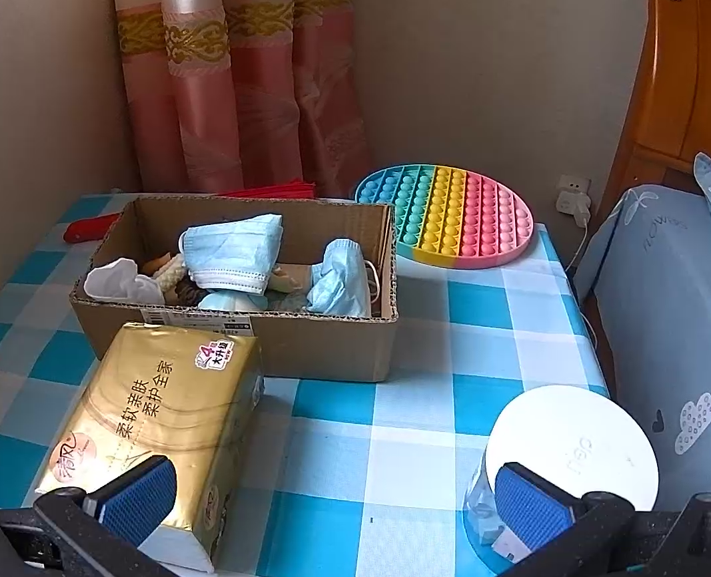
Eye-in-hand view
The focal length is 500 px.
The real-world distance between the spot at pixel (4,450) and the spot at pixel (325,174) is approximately 70 cm.
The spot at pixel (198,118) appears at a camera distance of 56 cm.
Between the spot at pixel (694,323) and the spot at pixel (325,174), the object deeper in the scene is the spot at pixel (325,174).
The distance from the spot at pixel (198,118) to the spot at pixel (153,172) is 17 cm.
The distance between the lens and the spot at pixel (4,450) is 28 cm.
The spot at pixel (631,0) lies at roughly 86 cm from the camera.
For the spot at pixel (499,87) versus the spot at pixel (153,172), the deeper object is the spot at pixel (499,87).
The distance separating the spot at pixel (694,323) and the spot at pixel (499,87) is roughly 69 cm.
